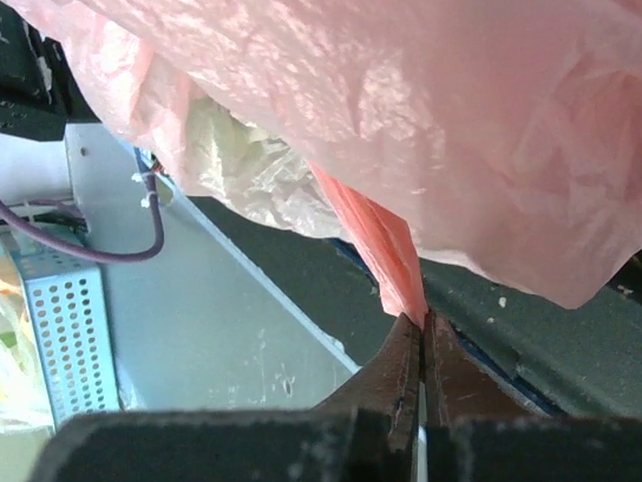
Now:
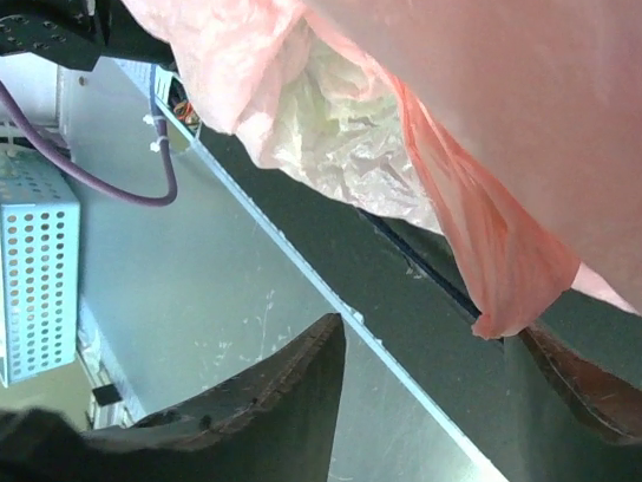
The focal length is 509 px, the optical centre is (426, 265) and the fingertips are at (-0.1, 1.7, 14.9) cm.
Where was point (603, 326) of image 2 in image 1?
[570, 323]
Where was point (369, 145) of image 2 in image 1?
[291, 167]
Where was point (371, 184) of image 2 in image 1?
[298, 208]
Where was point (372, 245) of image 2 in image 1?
[337, 268]
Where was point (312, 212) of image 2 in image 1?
[282, 243]
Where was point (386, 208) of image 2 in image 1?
[318, 230]
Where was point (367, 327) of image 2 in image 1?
[348, 355]
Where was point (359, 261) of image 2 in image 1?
[329, 287]
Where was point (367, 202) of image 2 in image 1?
[301, 226]
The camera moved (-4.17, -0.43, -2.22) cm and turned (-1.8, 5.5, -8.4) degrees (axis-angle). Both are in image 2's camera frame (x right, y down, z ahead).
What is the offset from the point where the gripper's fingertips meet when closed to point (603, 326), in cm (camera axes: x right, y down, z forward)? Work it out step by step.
In image 1: (570, 323)
Lens distortion: small
Corrected for the turn = (570, 323) rotated by (1.8, -5.5, 8.4) degrees = (510, 322)
Parallax in x = 510 - 603 = -93 px
Pixels from centre = 510 - 426 = 84 px
Depth = (focal length · move right - pixels from centre · move ahead) / parallax = (509 · (-4.17) - 84 · (-2.22)) / (-93) = (-2122.53 - (-186.48)) / (-93) = -1936.05 / (-93) = 20.8 cm
Right of the camera = (x - centre x) · depth / focal length = (603 - 426) · 20.8 / 509 = 7.2 cm
Down from the camera = (y - centre y) · depth / focal length = (326 - 265) · 20.8 / 509 = 2.5 cm
Offset = (right, down, depth) - fingertips = (7.2, 2.5, 20.8) - (-0.1, 1.7, 14.9) = (7.3, 0.8, 5.9) cm
Is that point where the fingertips would close? no
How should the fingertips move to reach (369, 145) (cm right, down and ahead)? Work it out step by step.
In image 1: (291, 167)
Lens distortion: small
Corrected for the turn = (291, 167) rotated by (1.8, -5.5, 8.4) degrees = (254, 124)
Parallax in x = 254 - 369 = -115 px
Pixels from centre = 254 - 426 = -172 px
Depth = (focal length · move right - pixels from centre · move ahead) / parallax = (509 · (-4.17) - (-172) · (-2.22)) / (-115) = (-2122.53 - 381.84) / (-115) = -2504.37 / (-115) = 21.8 cm
Right of the camera = (x - centre x) · depth / focal length = (369 - 426) · 21.8 / 509 = -2.4 cm
Down from the camera = (y - centre y) · depth / focal length = (145 - 265) · 21.8 / 509 = -5.1 cm
Offset = (right, down, depth) - fingertips = (-2.4, -5.1, 21.8) - (-0.1, 1.7, 14.9) = (-2.3, -6.8, 6.9) cm
Is that point where the fingertips would close? no
